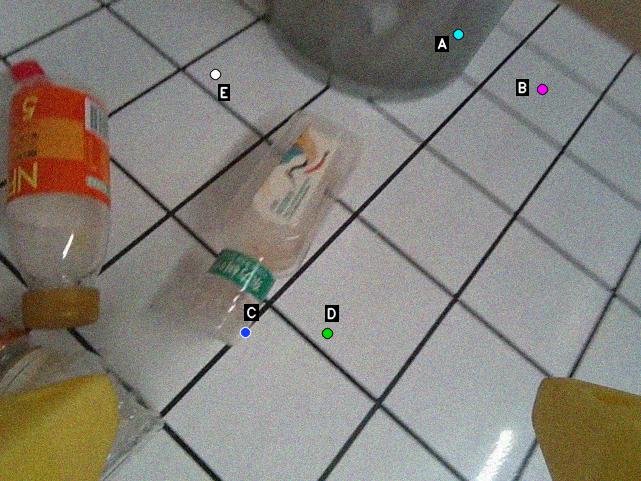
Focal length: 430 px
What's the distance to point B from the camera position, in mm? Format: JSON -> {"result_mm": 433}
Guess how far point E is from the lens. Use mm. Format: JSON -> {"result_mm": 374}
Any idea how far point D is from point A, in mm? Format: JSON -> {"result_mm": 247}
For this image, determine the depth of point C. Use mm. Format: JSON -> {"result_mm": 261}
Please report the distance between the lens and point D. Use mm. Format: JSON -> {"result_mm": 298}
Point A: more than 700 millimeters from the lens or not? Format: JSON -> {"result": false}
